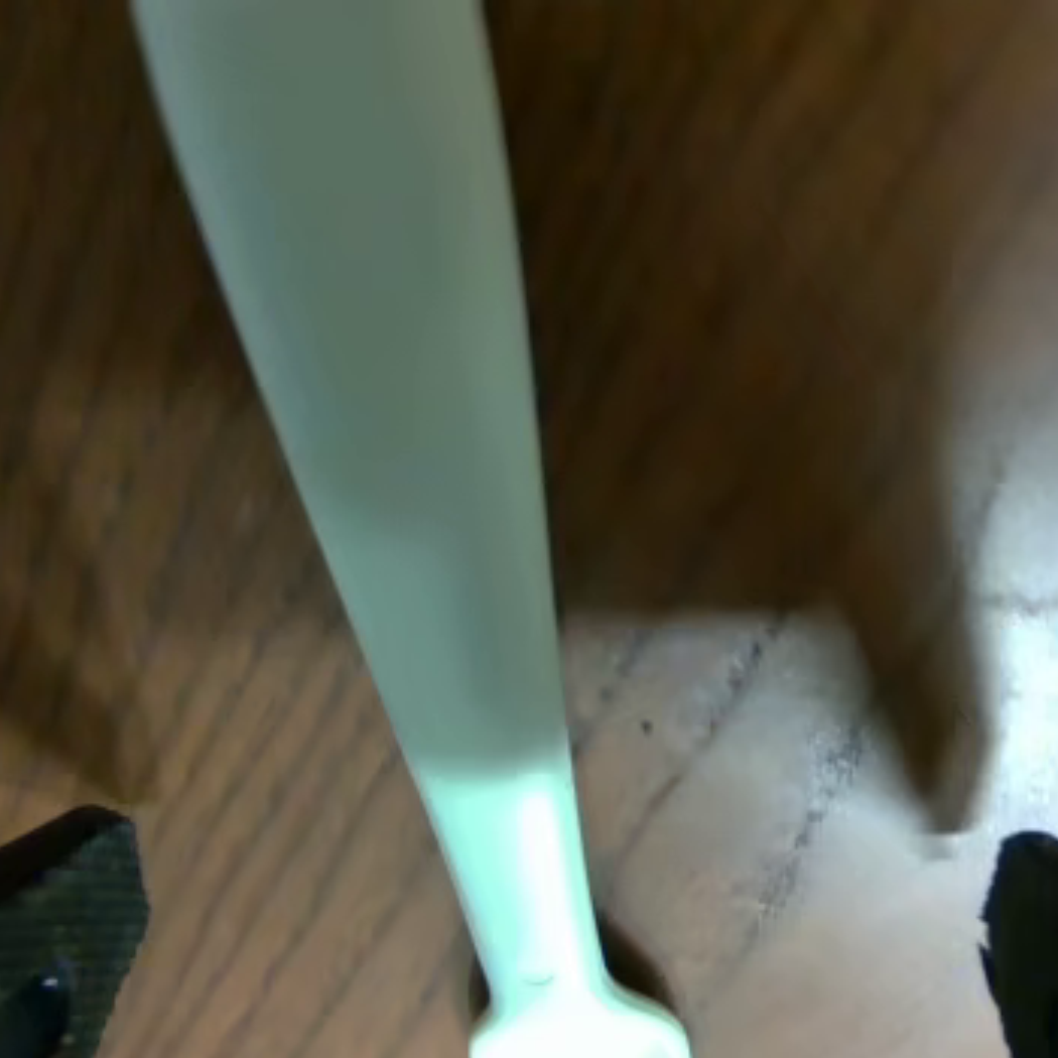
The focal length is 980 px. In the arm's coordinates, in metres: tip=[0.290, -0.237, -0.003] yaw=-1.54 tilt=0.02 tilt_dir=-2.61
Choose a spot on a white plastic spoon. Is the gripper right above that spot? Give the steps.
White plastic spoon: pixel (327, 95)
Spot straight below the gripper: (554, 885)
Offset right in the picture ≈ -0.015 m
Offset up in the picture ≈ 0.071 m
Picture right, in the arm's axes = (cos(yaw), sin(yaw)) = (cos(-1.54), sin(-1.54)) = (0.031, -1.000)
Picture up, in the arm's axes = (-sin(yaw), cos(yaw)) = (1.000, 0.031)
Move = offset right × picture right + offset up × picture up = -0.015 × (0.031, -1.000) + 0.071 × (1.000, 0.031) = (0.071, 0.017) m
New position = tip + move = (0.290, -0.237) + (0.071, 0.017) = (0.361, -0.220) m
Distance to move = √(0.071² + 0.017²) = 0.073 m
Lined up (within 0.02 m)? 0.073 ≥ 0.02, so no
